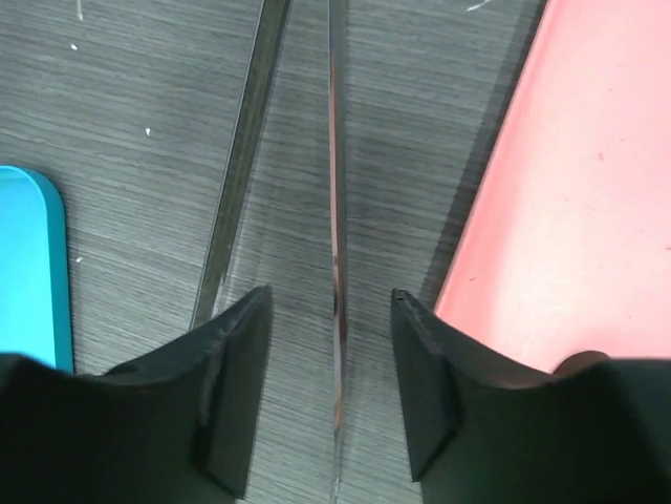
Looking through the camera, pixel [447, 208] is about 17.0 centimetres away.
Looking through the camera, pixel [91, 82] is about 19.3 centimetres away.
Looking through the camera, pixel [455, 238] is about 17.0 centimetres away.
Looking through the camera, pixel [172, 337] is about 19.5 centimetres away.
Looking through the camera, pixel [99, 33] is about 19.0 centimetres away.
Looking through the camera, pixel [552, 105] is about 15.8 centimetres away.
The depth at pixel [71, 267] is 20.2 centimetres.
